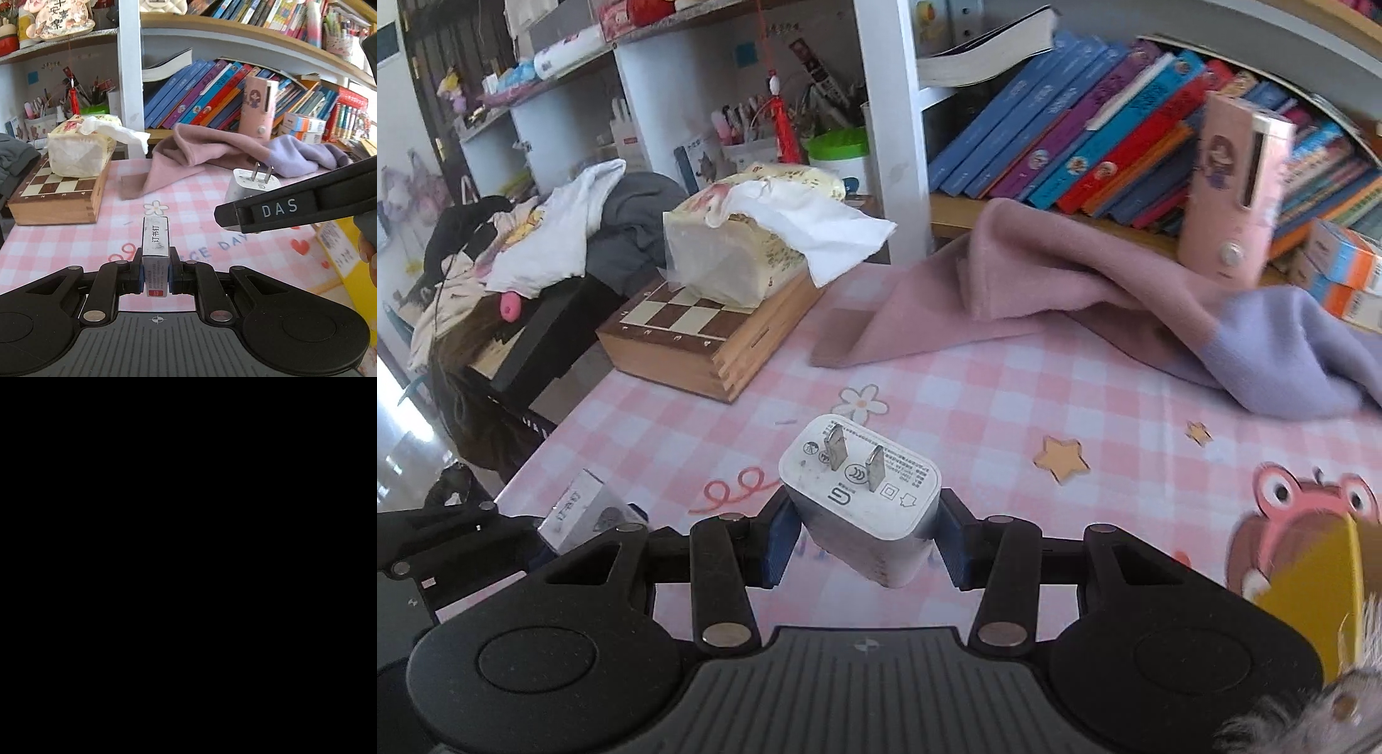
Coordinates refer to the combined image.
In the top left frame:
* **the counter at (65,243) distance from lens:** 28.2 centimeters
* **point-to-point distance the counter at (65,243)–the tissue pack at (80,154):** 13.2 centimeters
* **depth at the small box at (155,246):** 11.2 centimeters
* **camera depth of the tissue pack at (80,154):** 30.1 centimeters
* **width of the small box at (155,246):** 1.4 centimeters
